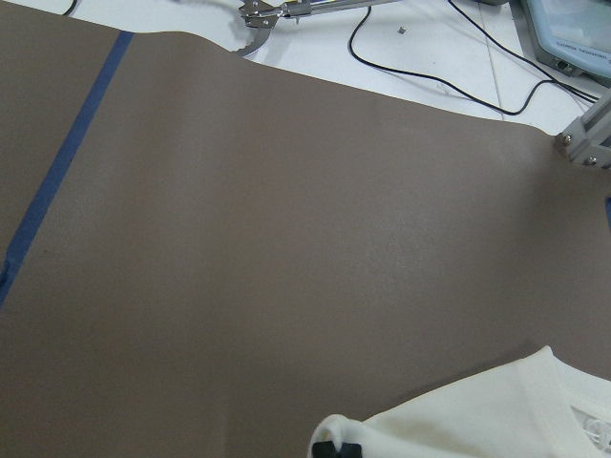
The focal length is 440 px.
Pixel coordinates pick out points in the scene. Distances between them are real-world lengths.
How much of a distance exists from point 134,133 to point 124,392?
165mm

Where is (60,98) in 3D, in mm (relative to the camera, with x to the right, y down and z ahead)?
(-162, -88, 293)

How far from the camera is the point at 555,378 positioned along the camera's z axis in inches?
10.59

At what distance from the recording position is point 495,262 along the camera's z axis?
305 millimetres

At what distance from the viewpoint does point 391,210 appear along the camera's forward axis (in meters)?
0.308

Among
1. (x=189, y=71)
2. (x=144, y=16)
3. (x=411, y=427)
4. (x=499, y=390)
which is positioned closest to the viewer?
(x=411, y=427)

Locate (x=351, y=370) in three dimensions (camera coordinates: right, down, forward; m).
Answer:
(0.025, 0.076, 0.244)

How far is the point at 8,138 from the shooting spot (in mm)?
269

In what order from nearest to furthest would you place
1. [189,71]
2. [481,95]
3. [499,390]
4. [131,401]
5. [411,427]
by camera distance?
1. [131,401]
2. [411,427]
3. [499,390]
4. [189,71]
5. [481,95]

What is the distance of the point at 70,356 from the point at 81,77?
19.4 centimetres

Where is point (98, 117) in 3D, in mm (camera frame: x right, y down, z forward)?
(-136, -75, 292)

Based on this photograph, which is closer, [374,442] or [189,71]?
[374,442]

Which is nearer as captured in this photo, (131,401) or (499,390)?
(131,401)

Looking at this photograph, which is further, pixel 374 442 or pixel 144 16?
pixel 144 16

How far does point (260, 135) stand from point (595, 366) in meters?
0.268

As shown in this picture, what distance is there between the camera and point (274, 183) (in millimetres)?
297

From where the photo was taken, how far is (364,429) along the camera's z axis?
0.705ft

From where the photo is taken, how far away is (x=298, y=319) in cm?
25.2

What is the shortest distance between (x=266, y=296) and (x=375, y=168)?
0.431ft

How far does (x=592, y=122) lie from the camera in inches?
14.04

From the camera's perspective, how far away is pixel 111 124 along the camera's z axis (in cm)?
29.1

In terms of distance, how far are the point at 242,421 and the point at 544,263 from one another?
0.234 metres

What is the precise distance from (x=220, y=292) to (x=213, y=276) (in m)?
0.011
